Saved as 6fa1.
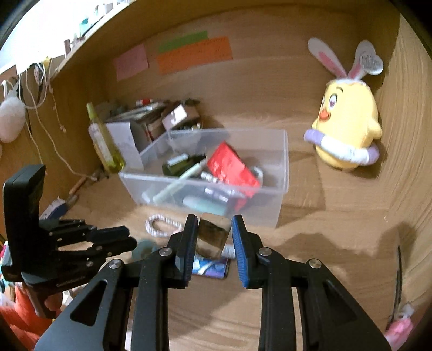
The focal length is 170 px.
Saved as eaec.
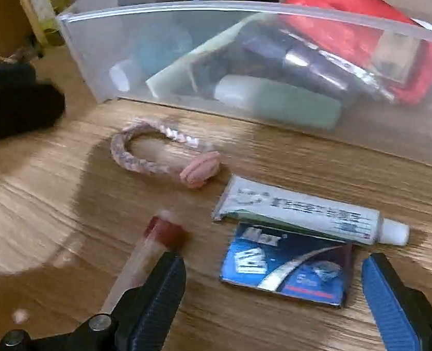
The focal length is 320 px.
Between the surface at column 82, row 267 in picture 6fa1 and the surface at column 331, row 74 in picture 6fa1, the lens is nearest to the surface at column 82, row 267 in picture 6fa1.
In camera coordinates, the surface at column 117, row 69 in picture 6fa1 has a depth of 39.2 centimeters.
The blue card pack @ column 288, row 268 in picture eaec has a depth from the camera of 11.5 centimeters.
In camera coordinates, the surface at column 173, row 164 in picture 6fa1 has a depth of 29.3 centimeters.
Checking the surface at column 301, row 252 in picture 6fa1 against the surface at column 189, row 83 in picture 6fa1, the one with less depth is the surface at column 301, row 252 in picture 6fa1.
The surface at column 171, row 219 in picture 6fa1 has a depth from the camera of 25.7 centimeters.
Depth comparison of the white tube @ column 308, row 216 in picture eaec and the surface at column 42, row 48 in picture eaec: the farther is the surface at column 42, row 48 in picture eaec.
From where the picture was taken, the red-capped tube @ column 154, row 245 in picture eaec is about 13.0 centimeters away.
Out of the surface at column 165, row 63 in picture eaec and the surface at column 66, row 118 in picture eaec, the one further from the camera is the surface at column 66, row 118 in picture eaec.
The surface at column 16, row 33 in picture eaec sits 39.9 centimeters from the camera.
